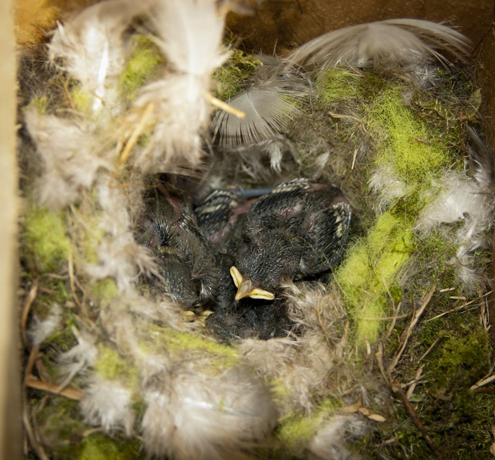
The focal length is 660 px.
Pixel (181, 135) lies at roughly 17.2 centimetres from the camera.
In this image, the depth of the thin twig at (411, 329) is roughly 19.5 centimetres.
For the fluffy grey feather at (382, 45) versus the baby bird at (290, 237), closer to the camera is the fluffy grey feather.
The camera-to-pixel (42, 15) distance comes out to 17.9 centimetres.
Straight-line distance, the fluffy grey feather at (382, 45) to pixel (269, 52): 3.6 centimetres.
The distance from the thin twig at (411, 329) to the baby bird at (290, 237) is 6.0 centimetres.
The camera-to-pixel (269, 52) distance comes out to 21.2 centimetres.
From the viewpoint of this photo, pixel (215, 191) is 25.1 centimetres away.
